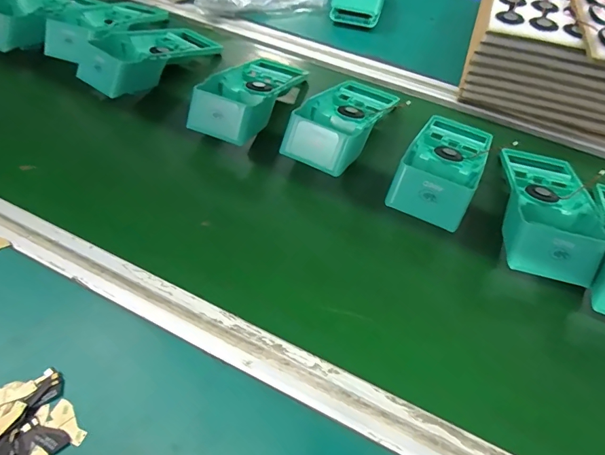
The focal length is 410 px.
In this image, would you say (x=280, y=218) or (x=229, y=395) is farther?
(x=280, y=218)

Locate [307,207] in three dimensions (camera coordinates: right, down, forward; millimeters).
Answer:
(6, -23, 456)

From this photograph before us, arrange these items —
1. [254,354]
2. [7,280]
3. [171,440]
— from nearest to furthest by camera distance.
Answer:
[171,440], [254,354], [7,280]

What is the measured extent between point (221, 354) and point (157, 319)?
0.07 meters

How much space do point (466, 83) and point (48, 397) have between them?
1.862 feet

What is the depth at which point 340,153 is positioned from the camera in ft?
1.45

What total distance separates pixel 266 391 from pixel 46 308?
21.1 centimetres

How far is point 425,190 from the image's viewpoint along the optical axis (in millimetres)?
404

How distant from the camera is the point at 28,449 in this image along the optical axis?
29.6 cm

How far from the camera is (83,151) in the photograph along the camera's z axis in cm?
51.2

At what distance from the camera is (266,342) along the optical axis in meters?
0.35

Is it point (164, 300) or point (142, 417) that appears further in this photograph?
point (164, 300)

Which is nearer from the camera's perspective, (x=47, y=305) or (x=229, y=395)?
(x=229, y=395)

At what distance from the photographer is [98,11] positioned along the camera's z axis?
63.7 centimetres

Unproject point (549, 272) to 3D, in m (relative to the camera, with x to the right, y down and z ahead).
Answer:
(0.230, 0.042, 0.370)

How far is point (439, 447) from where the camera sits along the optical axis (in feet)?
0.97

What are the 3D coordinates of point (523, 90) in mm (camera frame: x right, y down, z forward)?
(283, -176, 517)

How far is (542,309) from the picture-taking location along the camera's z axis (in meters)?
0.38

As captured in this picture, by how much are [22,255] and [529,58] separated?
0.60m

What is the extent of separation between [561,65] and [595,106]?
7.1 cm

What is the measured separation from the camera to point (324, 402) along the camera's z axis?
317 millimetres

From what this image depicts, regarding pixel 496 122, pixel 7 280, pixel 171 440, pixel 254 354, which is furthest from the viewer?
pixel 496 122

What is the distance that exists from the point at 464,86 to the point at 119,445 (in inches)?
21.65
